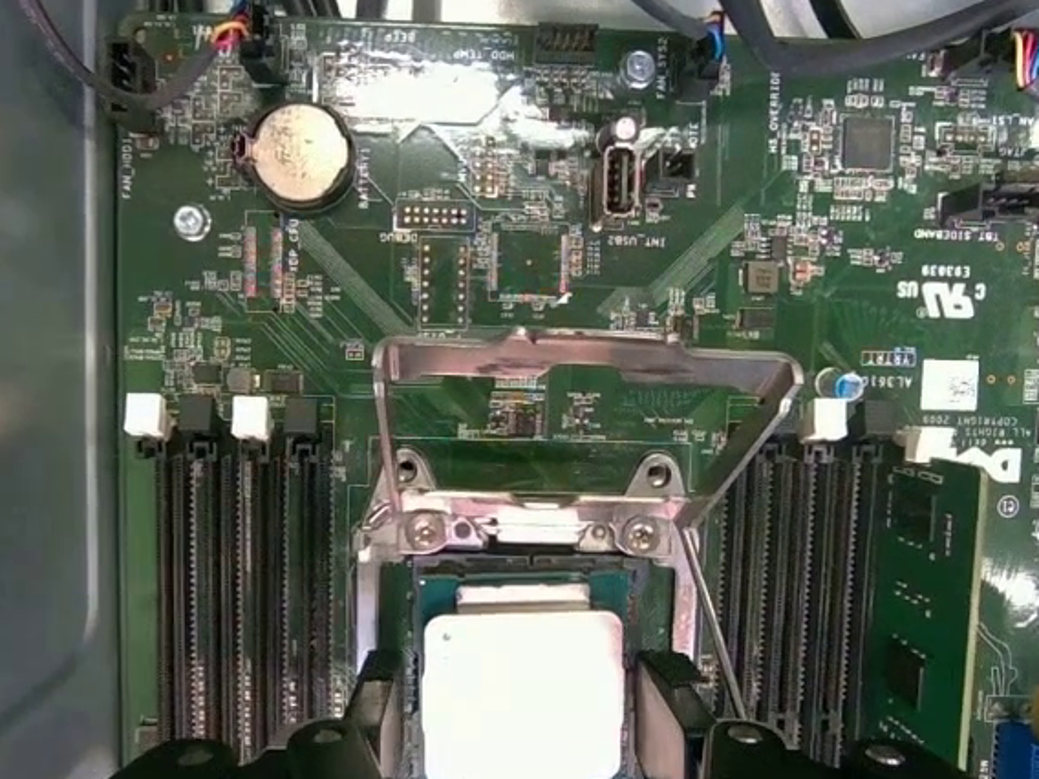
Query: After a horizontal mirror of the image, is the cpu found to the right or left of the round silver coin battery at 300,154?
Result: Left
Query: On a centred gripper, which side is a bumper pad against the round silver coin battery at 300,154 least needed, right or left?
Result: Right
